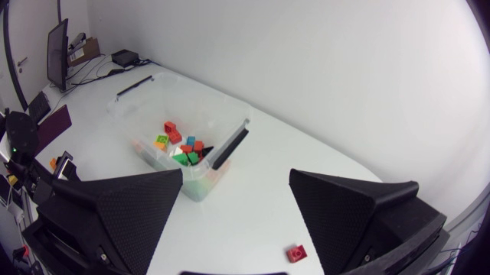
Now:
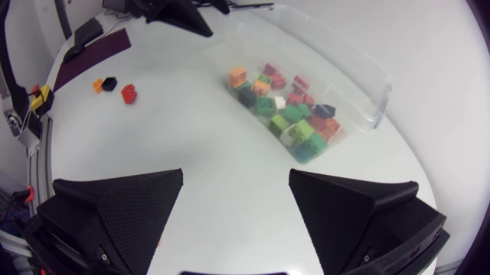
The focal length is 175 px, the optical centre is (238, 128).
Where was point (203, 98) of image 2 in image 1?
[121, 165]
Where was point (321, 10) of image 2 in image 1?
[214, 51]
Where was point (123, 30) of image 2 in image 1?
[65, 106]
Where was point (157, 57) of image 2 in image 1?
[90, 134]
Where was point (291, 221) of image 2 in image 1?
[194, 247]
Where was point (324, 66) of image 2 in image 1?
[200, 115]
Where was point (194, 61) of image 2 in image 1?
[115, 133]
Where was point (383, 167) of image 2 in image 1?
hidden
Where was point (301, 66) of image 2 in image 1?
[144, 142]
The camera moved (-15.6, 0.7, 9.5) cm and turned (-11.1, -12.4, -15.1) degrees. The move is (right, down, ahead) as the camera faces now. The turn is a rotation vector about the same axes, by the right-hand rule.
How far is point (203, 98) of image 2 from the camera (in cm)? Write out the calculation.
Match in image 1: (121, 165)
Lens distortion: too large to triangulate
Depth by eye ≈ 36.0 cm
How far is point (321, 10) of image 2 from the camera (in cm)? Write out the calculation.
Match in image 1: (214, 51)
Lens distortion: too large to triangulate
Depth by eye ≈ 45.2 cm
